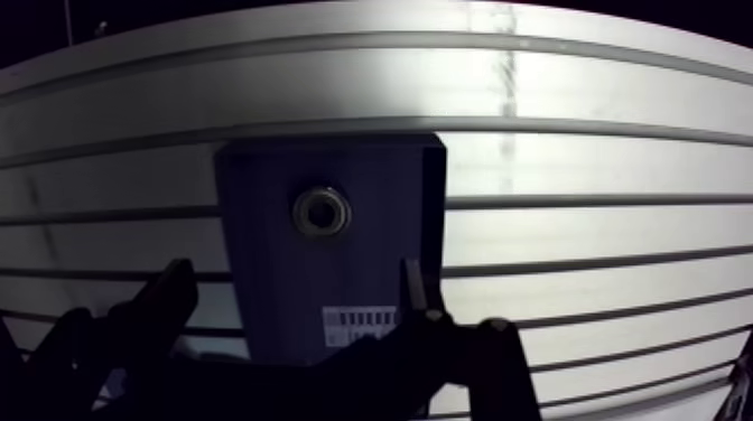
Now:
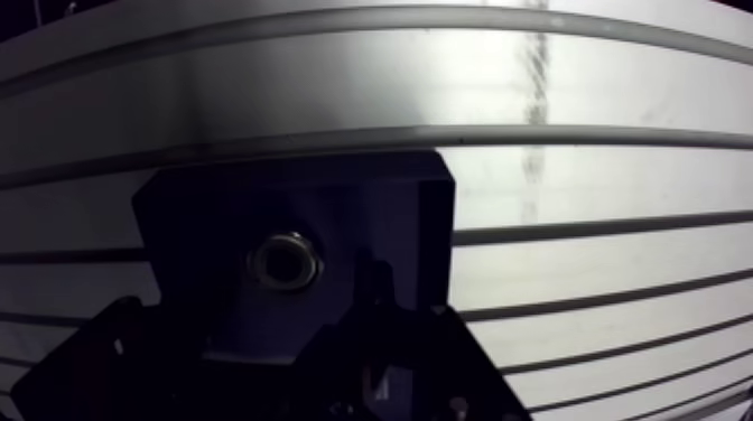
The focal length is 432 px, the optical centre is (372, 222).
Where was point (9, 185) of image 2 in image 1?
[92, 155]
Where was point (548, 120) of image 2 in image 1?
[517, 113]
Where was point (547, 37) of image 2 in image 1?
[514, 53]
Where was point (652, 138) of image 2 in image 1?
[604, 129]
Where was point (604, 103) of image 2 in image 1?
[561, 101]
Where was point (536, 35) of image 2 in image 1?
[506, 52]
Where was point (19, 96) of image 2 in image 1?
[114, 83]
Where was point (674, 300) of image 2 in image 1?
[639, 272]
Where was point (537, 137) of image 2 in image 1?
[510, 126]
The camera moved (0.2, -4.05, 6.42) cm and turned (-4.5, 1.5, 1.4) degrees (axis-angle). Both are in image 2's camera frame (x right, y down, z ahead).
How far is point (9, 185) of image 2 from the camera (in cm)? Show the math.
Same point in image 1: (92, 155)
Lens distortion: too large to triangulate
Depth ~ 17.9 cm
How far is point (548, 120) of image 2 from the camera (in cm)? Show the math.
Same point in image 1: (517, 113)
Lens distortion: too large to triangulate
Depth ~ 17.1 cm
